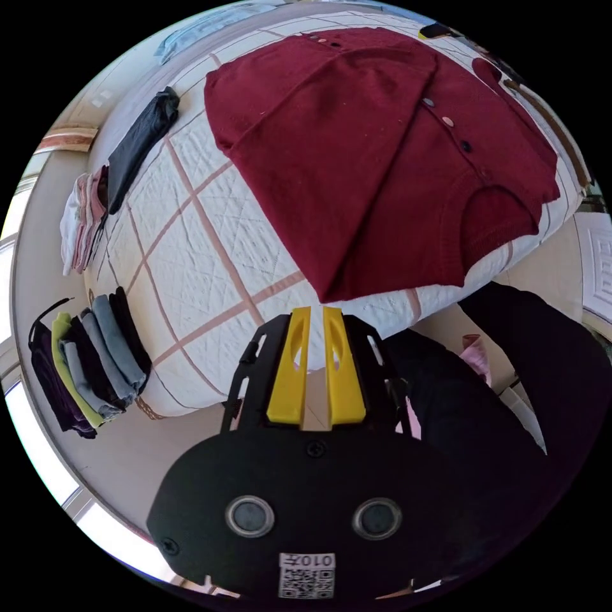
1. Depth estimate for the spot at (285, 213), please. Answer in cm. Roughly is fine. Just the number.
16
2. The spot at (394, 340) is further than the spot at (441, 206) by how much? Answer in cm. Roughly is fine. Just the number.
36
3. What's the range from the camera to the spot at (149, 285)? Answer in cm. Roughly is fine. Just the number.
25
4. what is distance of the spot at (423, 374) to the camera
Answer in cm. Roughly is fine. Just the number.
34
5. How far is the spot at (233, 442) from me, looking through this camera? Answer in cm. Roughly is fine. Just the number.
5
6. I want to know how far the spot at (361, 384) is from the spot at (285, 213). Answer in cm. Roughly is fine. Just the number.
17
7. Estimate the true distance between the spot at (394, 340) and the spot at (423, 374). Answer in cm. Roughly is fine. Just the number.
16
